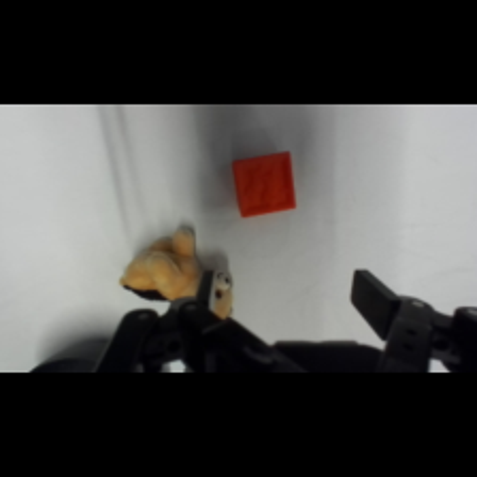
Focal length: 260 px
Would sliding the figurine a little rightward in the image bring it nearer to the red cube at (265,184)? yes
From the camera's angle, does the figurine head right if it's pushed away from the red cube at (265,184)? no
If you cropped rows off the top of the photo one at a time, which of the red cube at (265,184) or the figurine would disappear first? the red cube
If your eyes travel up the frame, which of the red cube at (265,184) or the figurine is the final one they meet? the red cube
